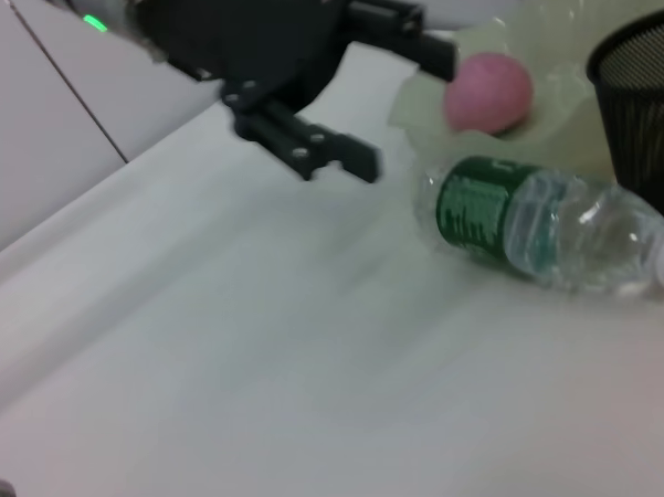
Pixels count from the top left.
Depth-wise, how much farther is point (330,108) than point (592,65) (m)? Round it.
The gap is 0.39 m.
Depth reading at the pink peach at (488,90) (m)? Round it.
Estimated at 0.47 m.
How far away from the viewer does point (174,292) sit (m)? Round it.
About 0.56 m.
